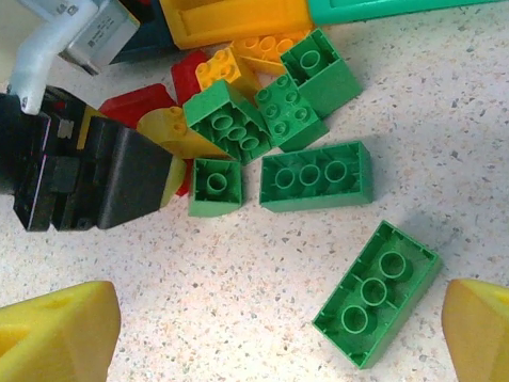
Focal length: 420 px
Which direction and how far sideways to align the fingertips with the yellow-orange bin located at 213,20?
A. right 47 millimeters
B. left 47 millimeters
Answer:
B. left 47 millimeters
How far does the TCP still need to travel forward to reach the level of the long green lego located at 386,281?
A. 87 millimeters
B. 288 millimeters
C. 159 millimeters
Answer:
A. 87 millimeters
Is the long green lego located at 386,281 positioned to the left or right of the gripper in this frame?
A. right
B. left
Answer:
A. right
To point directly at the yellow-orange bin, which way does the arm need to shift in the wrist camera view, upward or downward?
A. up
B. down
Answer:
A. up
fingertips to the yellow-orange bin, forward component along the gripper's pointing direction only?
A. 255 millimeters
B. 159 millimeters
Answer:
A. 255 millimeters
